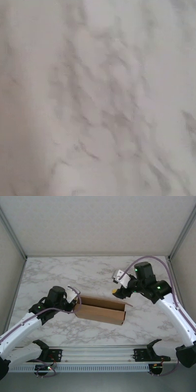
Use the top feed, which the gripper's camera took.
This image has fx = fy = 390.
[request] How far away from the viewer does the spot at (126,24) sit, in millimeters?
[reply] 536 millimeters
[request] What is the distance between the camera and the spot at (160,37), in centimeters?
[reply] 55 centimeters
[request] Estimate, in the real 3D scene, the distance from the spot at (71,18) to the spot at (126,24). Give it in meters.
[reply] 0.08 meters
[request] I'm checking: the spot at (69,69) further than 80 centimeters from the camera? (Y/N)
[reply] N
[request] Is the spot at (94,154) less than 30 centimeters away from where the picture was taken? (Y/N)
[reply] N
